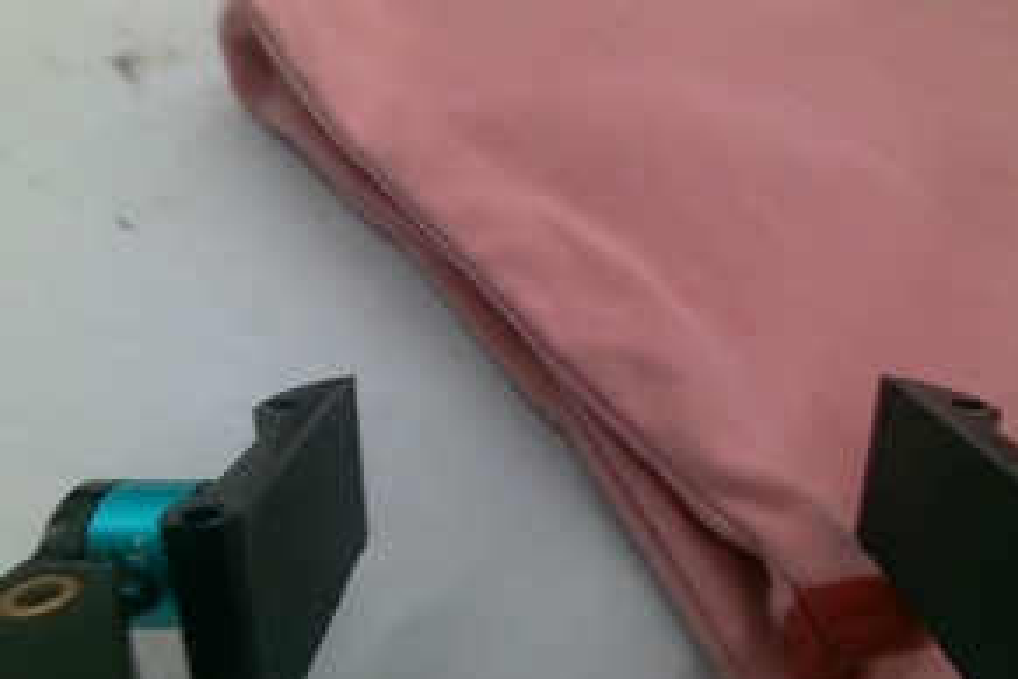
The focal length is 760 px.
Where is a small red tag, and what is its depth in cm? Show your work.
Position in the image: (851, 617)
Opposite edges: (789, 669), (892, 591)
Apparent size = sqrt((892 - 789)^2 + (669 - 591)^2) = 129 px
True size ≈ 1.6 cm
Distance from the camera = focal length * true size / apparent size = 760 * 1.6 / 129 = 9.4 cm
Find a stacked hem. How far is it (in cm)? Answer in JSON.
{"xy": [680, 509], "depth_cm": 10.4}
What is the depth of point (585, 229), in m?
0.136
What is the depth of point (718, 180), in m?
0.159
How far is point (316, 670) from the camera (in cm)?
10.6
